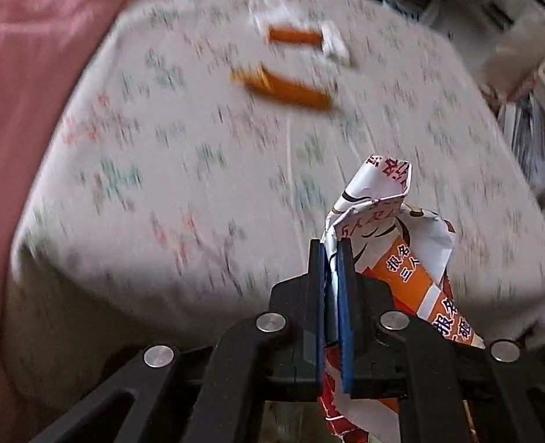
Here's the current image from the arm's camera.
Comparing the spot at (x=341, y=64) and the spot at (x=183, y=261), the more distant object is the spot at (x=341, y=64).
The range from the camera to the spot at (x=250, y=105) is 28 cm.
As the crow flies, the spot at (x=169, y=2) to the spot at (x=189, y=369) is 36 cm.
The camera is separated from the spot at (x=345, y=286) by 9 cm.
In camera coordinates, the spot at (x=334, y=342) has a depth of 9 cm.
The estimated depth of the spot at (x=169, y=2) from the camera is 31 cm.
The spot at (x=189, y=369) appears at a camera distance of 8 cm.
